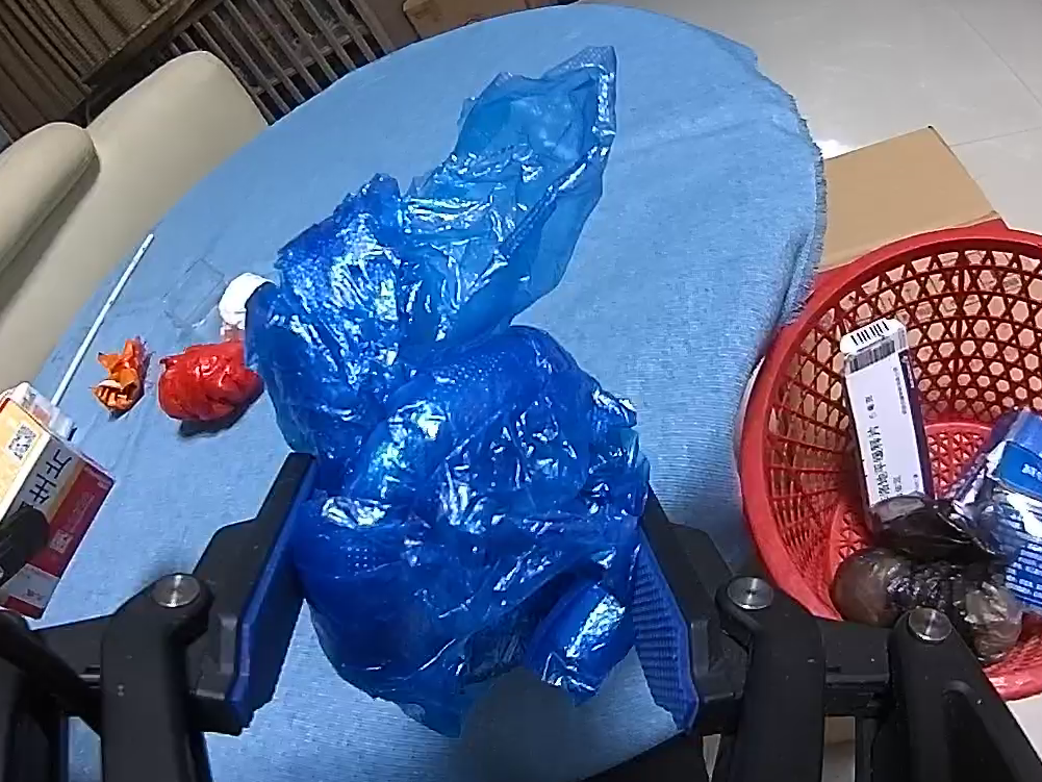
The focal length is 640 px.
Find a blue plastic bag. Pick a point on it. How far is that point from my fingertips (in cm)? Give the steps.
Where the fingertips would meet: at (456, 472), depth ≈ 12.9 cm
Blue plastic bag: at (467, 534), depth ≈ 9.6 cm
Forward = object depth − fingertip depth = 9.6 − 12.9 = -3.3 cm
Right of the fingertips ≈ 0.2 cm
Down from the fingertips ≈ 0.1 cm
Distance = √(forward² + right² + down²) = √((-3.3)² + 0.2² + 0.1²) = 3.3 cm
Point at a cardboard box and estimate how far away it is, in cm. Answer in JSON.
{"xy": [16, 463], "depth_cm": 19.8}
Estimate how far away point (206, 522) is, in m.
0.36
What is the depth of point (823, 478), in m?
0.31
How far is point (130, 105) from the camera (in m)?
0.98
